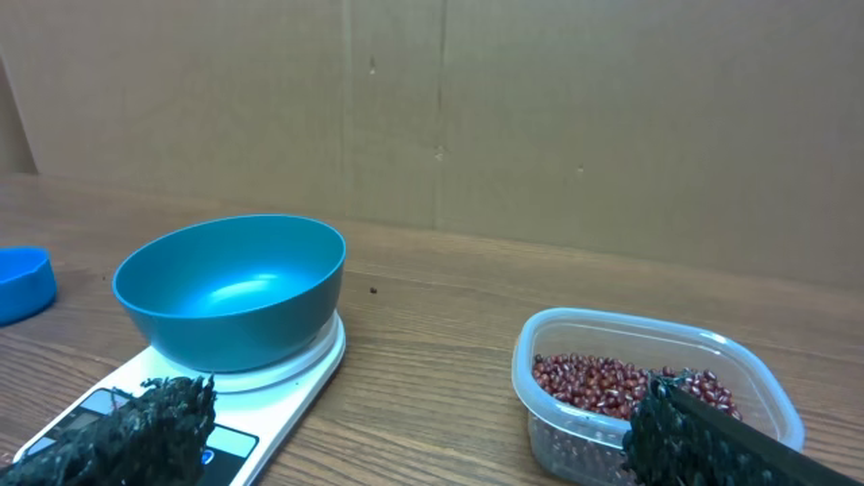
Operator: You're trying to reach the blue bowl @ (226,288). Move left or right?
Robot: left
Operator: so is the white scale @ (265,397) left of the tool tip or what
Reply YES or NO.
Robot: YES
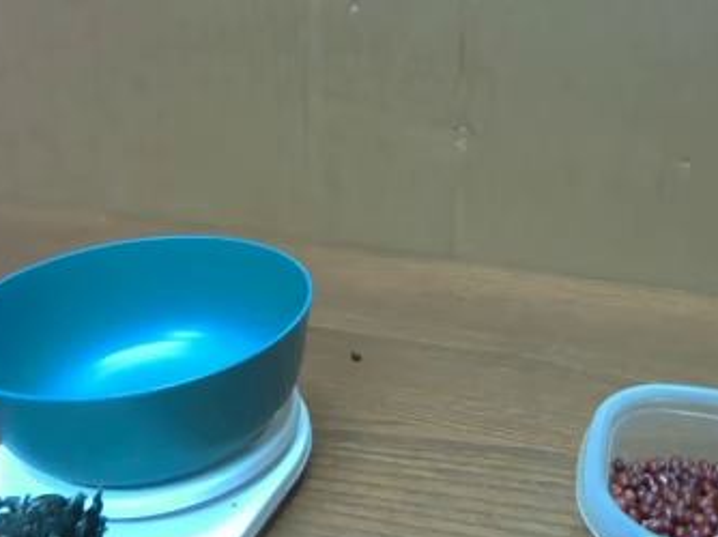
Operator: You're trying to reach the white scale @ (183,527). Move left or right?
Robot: left
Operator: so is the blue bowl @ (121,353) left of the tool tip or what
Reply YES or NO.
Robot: YES
